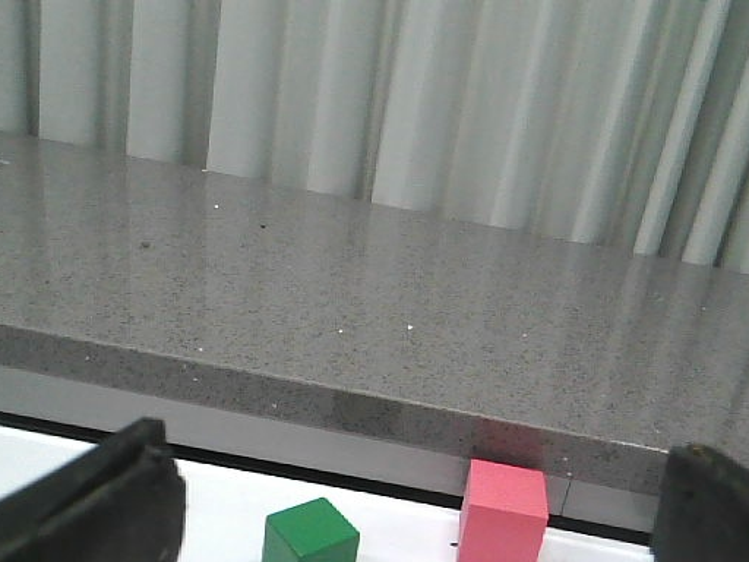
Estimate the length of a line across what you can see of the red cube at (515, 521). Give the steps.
True span ≈ 6.2 cm
Opposite edges: (461, 512), (545, 527)
Span in pixels = √((545 - 461)² + (527 - 512)²) = 85 px
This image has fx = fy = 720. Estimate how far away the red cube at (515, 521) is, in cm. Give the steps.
Depth = focal length × true span / span in pixels = 720 × 6.2 / 85 = 52.5 cm
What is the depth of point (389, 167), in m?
1.162
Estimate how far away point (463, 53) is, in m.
1.113
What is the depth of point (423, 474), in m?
0.611
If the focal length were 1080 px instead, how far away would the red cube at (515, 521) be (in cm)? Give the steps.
Depth = focal length × true span / span in pixels = 1080 × 6.2 / 85 = 78.8 cm
